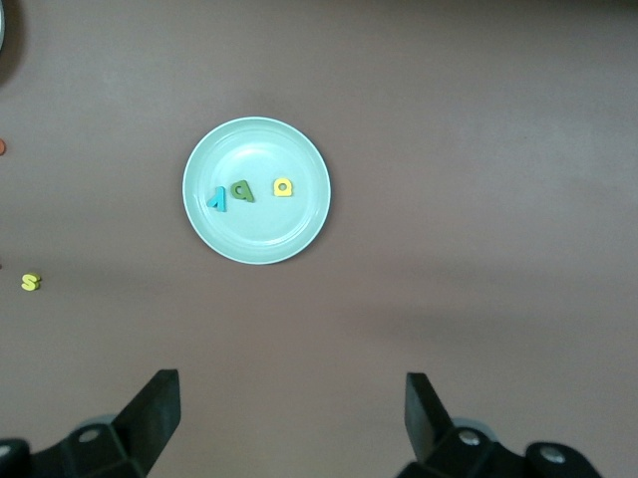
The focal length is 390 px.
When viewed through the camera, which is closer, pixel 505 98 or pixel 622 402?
pixel 505 98

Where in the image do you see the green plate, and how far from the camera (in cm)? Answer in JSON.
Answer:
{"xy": [259, 234], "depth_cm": 54.9}

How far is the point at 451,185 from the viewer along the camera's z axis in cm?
55.0

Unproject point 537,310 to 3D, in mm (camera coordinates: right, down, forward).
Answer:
(332, 107, 588)

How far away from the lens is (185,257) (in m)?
0.563

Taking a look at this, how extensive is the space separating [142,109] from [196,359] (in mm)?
375

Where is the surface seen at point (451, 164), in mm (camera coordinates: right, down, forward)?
(183, -107, 544)

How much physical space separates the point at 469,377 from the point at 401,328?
14.1 centimetres

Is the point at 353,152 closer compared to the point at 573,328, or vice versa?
the point at 353,152

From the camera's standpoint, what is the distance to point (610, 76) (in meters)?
0.525

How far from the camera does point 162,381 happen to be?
0.446 feet

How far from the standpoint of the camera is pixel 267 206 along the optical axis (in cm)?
54.3

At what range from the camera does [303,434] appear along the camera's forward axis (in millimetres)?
622

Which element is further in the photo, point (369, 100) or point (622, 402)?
point (622, 402)

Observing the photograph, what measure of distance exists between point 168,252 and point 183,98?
8.57 inches

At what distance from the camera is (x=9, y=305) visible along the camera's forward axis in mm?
572

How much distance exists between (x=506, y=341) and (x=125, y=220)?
0.602 meters

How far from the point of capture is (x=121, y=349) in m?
0.589
